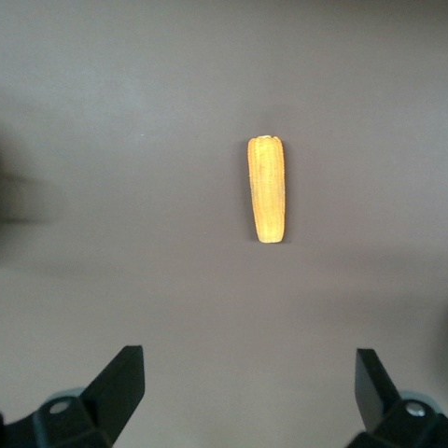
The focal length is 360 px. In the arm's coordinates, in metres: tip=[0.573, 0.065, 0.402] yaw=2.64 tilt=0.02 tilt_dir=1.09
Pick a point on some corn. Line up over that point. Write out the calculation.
Corn: at (265, 149)
Going straight down, the gripper lands at: (266, 231)
Error right in the image ≈ 0.000 m
Error up in the image ≈ 0.116 m
Image right, in the arm's axes = (cos(yaw), sin(yaw)) = (cos(2.64), sin(2.64)) = (-0.877, 0.481)
Image up, in the arm's axes = (-sin(yaw), cos(yaw)) = (-0.481, -0.877)
Move = error right · image right + error up · image up = 0.000 · (-0.877, 0.481) + 0.116 · (-0.481, -0.877) = (-0.056, -0.102) m
Target = tip + move = (0.573, 0.065) + (-0.056, -0.102) = (0.517, -0.037) m
Length of the move = √((-0.056)² + (-0.102)²) = 0.116 m
Lined up before moving (within 0.02 m)? 0.116 ≥ 0.02, so no
